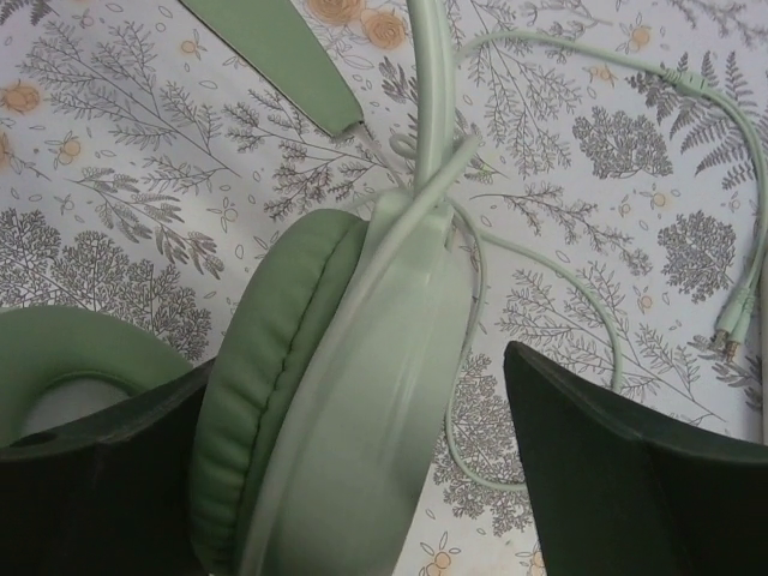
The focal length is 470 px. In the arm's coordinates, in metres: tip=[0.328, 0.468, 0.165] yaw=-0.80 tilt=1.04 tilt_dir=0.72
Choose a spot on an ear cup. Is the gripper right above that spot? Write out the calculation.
Ear cup: at (289, 303)
Going straight down, the gripper lands at: (380, 353)
Error right in the image ≈ -0.022 m
Error up in the image ≈ 0.009 m
Image right, in the arm's axes = (cos(yaw), sin(yaw)) = (cos(-0.80), sin(-0.80)) = (0.697, -0.717)
Image up, in the arm's axes = (-sin(yaw), cos(yaw)) = (0.717, 0.697)
Move = error right × image right + error up × image up = -0.022 × (0.697, -0.717) + 0.009 × (0.717, 0.697) = (-0.009, 0.022) m
New position = tip + move = (0.328, 0.468) + (-0.009, 0.022) = (0.319, 0.490) m
Distance to move = √((-0.009)² + 0.022²) = 0.024 m
Lined up (within 0.02 m)? 0.024 ≥ 0.02, so no
